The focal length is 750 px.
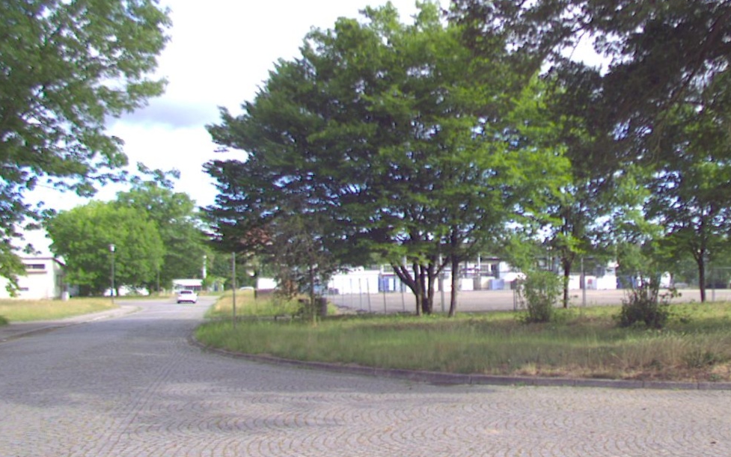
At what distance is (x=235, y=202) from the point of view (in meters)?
31.1

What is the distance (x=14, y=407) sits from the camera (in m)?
10.8

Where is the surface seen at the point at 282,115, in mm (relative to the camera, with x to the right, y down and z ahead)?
(-2651, -3613, 25432)

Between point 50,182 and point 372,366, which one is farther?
point 50,182

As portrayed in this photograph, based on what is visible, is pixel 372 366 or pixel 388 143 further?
pixel 388 143

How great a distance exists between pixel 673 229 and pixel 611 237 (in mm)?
5326

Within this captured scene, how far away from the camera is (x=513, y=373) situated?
1221cm

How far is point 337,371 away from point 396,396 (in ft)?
11.7

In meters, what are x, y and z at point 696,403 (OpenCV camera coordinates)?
(4.49, 2.30, 9.60)

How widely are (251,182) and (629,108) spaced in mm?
16386

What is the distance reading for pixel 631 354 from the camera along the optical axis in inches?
505

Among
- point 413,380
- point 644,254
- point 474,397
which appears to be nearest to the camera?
point 474,397

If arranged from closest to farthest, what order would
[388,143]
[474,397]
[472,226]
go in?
[474,397] < [388,143] < [472,226]

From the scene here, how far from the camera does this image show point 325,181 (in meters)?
26.0

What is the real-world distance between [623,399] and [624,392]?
3.26 feet

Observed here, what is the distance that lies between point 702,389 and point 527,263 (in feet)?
56.8

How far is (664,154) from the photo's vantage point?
15956 millimetres

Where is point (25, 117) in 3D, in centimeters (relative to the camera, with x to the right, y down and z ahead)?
(-1357, -429, 3230)

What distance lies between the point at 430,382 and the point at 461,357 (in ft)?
4.80

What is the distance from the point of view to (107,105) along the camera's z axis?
30.2 m

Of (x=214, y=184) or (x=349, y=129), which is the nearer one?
(x=349, y=129)

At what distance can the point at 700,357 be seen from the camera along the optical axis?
11.3 metres

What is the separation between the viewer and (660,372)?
446 inches
